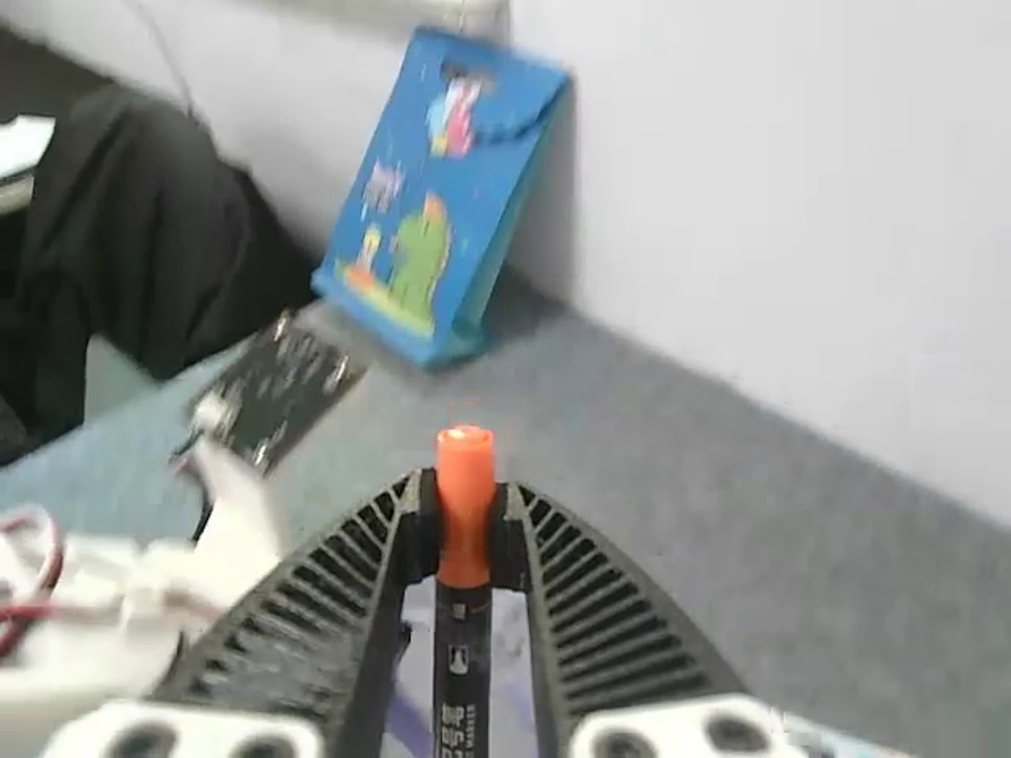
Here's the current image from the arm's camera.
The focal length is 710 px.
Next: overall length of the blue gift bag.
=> 28.0 centimetres
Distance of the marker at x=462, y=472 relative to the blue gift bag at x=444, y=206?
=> 55.0 centimetres
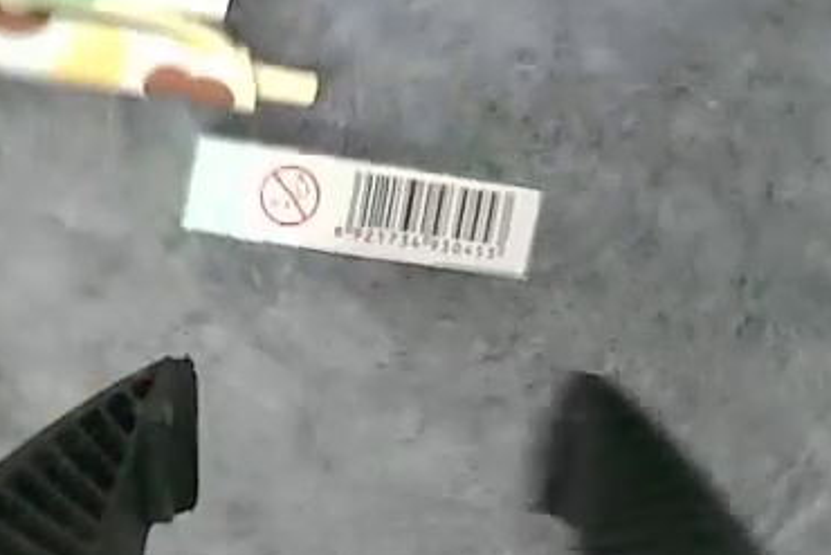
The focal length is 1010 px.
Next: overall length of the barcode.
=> 2.8 centimetres
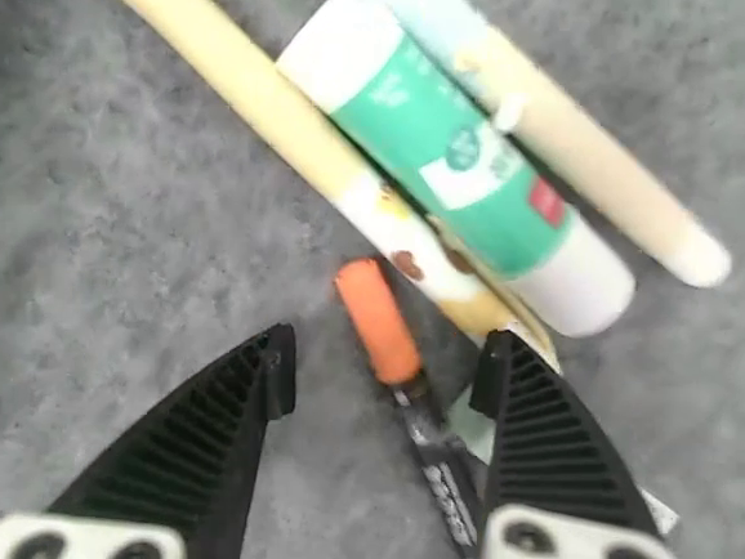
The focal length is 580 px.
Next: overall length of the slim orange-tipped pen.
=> 2.9 centimetres
